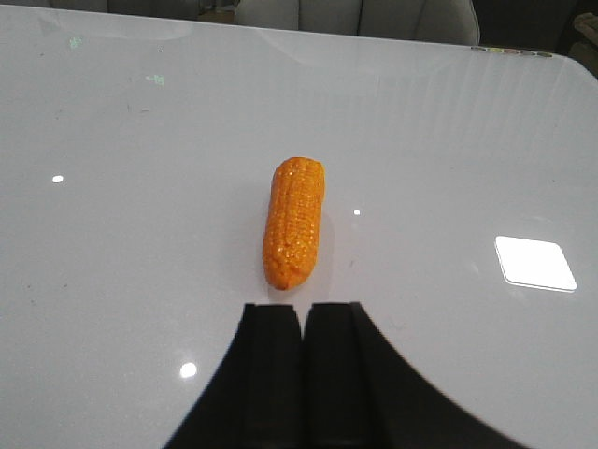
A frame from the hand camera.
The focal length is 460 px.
Depth to the point at (144, 67), please.
[A] 29.9 cm
[B] 65.4 cm
[B] 65.4 cm
Is the point at (471, 398) nearer to the camera than the point at (306, 305), or the other way round?
[A] the point at (471, 398)
[B] the point at (306, 305)
[A] the point at (471, 398)
The point at (141, 117) or the point at (252, 348), farther from camera?
[A] the point at (252, 348)
[B] the point at (141, 117)
[B] the point at (141, 117)
